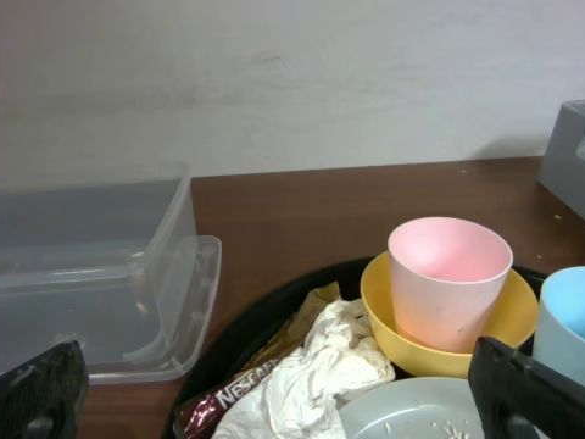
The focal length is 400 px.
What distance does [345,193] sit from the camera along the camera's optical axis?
0.55 meters

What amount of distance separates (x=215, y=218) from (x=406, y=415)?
33.7 cm

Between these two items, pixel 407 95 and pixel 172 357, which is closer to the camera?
pixel 172 357

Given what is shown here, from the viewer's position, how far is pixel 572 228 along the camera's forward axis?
0.44 m

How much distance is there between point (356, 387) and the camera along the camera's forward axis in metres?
0.26

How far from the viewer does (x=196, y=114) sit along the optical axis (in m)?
0.58

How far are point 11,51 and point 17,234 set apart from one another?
0.28 meters

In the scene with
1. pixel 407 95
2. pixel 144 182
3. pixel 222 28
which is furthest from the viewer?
pixel 407 95

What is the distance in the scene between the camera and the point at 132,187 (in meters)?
0.41

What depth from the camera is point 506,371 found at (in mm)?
82

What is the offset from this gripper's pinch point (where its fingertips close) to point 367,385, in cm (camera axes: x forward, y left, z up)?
(16.4, -5.3, -7.5)

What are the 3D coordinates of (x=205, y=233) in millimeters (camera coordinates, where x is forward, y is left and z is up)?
(481, 107, -17)

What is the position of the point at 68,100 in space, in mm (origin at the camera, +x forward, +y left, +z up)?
(570, 330, 175)

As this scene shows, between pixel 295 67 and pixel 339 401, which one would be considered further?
pixel 295 67

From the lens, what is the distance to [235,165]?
2.038 feet

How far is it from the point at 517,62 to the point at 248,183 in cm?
40.9

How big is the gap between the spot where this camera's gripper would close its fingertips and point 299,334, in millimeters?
208

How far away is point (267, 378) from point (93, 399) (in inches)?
5.49

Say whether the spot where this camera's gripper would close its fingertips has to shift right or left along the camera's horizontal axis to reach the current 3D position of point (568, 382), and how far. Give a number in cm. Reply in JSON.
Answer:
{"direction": "right", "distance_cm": 5.3}

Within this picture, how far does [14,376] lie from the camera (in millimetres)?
72

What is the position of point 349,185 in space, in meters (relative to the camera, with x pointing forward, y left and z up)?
(0.566, -0.080, 0.048)

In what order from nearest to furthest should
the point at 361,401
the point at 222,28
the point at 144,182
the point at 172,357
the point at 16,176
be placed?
the point at 361,401, the point at 172,357, the point at 144,182, the point at 222,28, the point at 16,176

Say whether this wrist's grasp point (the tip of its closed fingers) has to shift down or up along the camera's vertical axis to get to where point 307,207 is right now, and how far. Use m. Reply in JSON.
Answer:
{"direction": "up", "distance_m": 0.049}

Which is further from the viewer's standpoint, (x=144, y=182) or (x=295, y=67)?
(x=295, y=67)

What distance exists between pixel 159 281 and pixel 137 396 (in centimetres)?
8.6

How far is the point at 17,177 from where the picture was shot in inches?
24.85

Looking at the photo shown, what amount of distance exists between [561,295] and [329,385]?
151 mm
